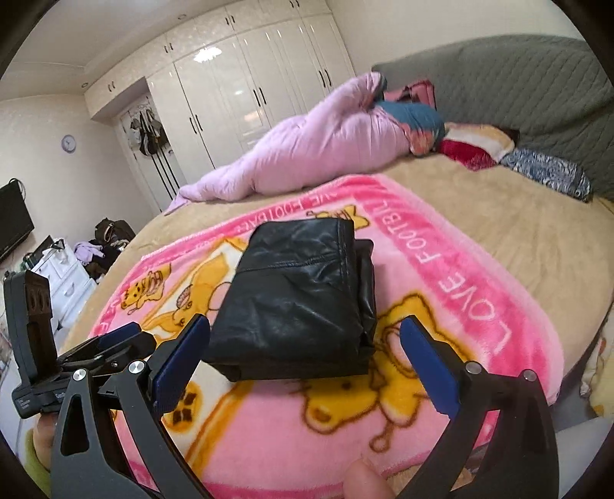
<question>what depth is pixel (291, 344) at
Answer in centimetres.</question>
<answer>about 23.1 centimetres</answer>
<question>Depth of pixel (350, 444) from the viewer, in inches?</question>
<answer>about 7.1 inches</answer>
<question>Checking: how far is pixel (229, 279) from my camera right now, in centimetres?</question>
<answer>about 53.1 centimetres</answer>
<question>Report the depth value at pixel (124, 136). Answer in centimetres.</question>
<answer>about 241.6 centimetres</answer>
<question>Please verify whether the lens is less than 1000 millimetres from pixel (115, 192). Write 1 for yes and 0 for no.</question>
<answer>0</answer>
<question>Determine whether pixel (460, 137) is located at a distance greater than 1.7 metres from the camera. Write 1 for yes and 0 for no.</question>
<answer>0</answer>
